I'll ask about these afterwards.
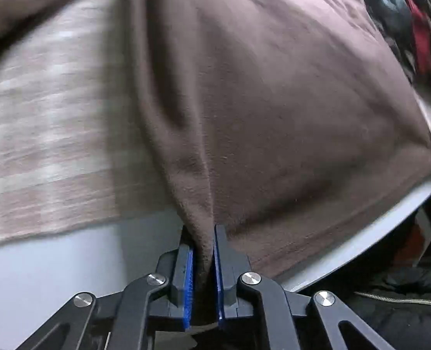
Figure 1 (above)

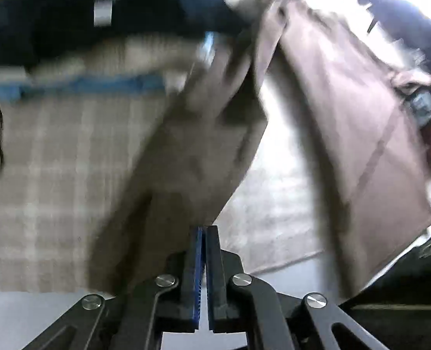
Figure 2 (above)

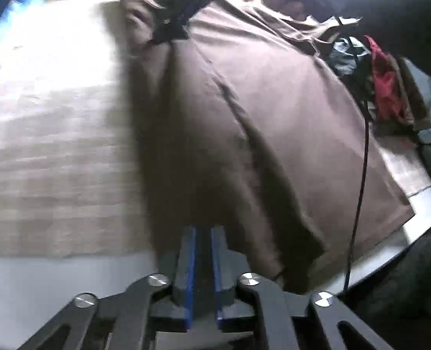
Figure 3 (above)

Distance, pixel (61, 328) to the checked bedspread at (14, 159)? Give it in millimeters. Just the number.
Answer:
204
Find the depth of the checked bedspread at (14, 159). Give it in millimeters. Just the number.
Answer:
171
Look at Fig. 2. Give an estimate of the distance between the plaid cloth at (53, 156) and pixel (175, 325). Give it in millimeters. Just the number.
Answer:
218
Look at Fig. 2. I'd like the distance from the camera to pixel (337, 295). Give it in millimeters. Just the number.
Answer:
256
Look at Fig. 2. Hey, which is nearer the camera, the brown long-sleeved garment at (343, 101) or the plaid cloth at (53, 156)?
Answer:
plaid cloth
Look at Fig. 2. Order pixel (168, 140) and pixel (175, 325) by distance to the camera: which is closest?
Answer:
pixel (175, 325)
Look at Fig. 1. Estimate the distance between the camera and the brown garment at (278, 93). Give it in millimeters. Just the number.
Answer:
194
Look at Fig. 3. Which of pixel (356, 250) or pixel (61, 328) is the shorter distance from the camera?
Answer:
pixel (61, 328)
